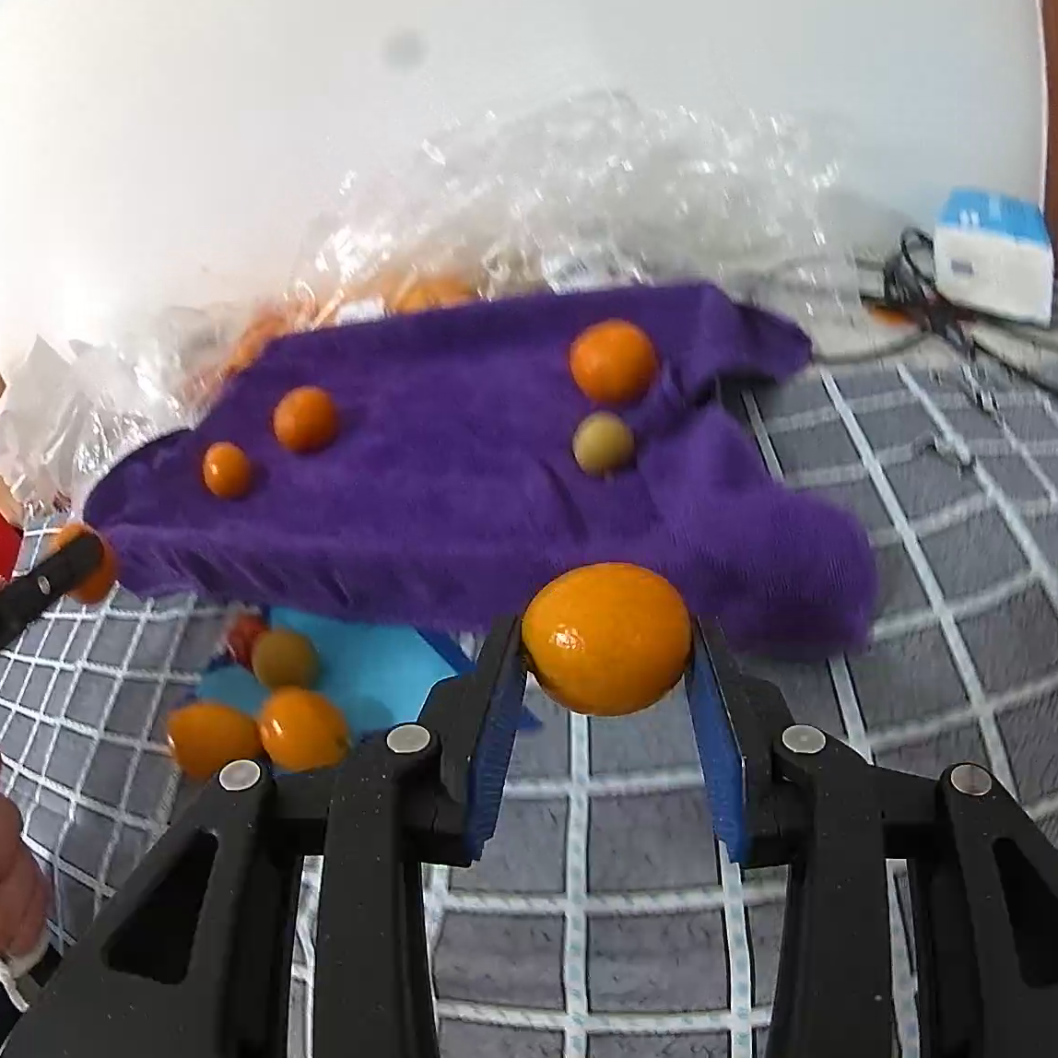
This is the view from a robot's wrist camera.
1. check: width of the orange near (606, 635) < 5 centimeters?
yes
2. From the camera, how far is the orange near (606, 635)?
around 10.0 centimeters
